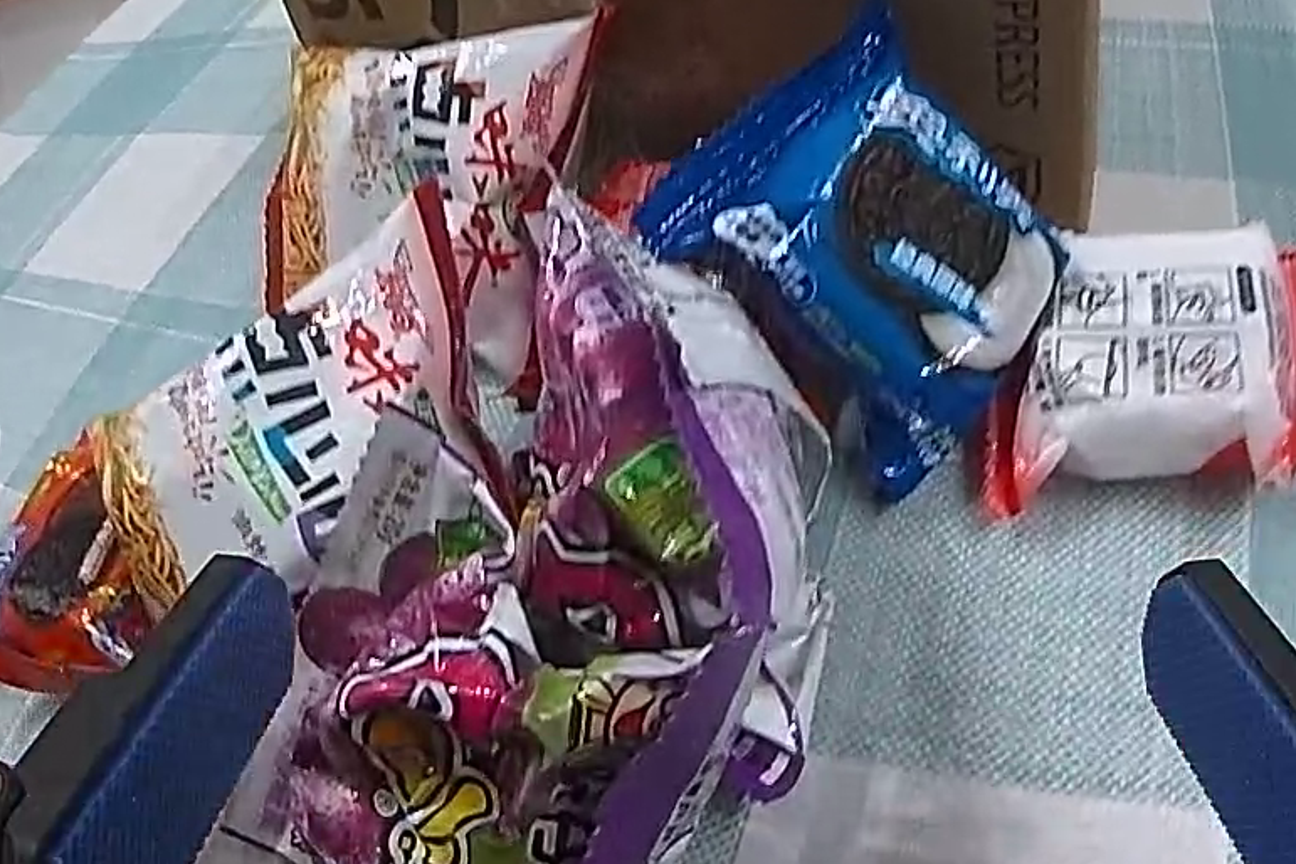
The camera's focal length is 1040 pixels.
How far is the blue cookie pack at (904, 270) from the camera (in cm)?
18.0
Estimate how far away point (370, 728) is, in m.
0.13
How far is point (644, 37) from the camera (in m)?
0.22
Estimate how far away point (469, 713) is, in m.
0.12
